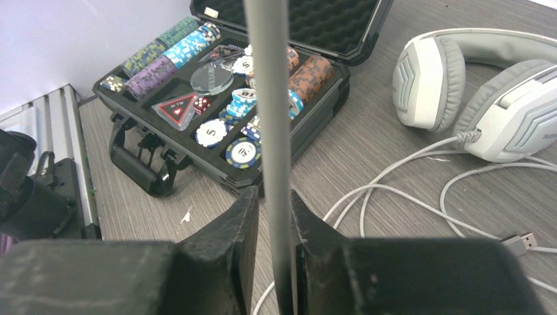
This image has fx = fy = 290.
Input: Depth to the USB plug at (519, 242), please.
[A] 480 mm
[B] 120 mm
[C] 240 mm
[D] 60 mm
Output: C
Input: How far back from the lens is pixel (316, 85)?
[A] 153 mm
[B] 70 mm
[C] 335 mm
Output: C
Input: How far does pixel (205, 241) lie from the point of view of this shot?
[A] 79 mm
[B] 157 mm
Output: A
Input: What's the distance from my viewpoint to pixel (131, 287)?
[A] 17 mm
[B] 31 mm
Output: B
Input: Any idea how far the USB plug at (519, 242) is from pixel (205, 241)?
[A] 420 mm
[B] 283 mm
[C] 190 mm
Output: B
